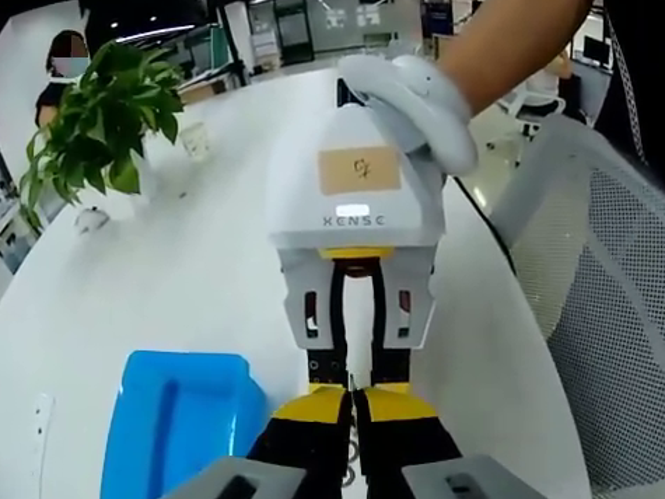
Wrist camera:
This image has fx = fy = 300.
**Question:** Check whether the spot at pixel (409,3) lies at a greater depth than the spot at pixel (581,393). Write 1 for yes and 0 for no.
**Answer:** 1

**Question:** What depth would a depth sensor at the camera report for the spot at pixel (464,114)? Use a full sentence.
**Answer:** Relative to the camera, the spot at pixel (464,114) sits at a depth of 9.0 centimetres.

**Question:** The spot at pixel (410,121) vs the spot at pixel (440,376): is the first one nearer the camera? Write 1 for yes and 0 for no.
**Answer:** 1

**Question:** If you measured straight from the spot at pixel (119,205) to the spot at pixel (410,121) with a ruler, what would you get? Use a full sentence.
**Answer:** distance from the spot at pixel (119,205) to the spot at pixel (410,121) is roughly 62.5 centimetres

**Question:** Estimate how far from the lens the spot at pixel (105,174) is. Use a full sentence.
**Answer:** As far as I can tell, the spot at pixel (105,174) is 38.2 centimetres from the camera.

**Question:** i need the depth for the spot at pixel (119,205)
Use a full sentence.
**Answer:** From the viewpoint of this photo, the spot at pixel (119,205) is 49.7 centimetres away.

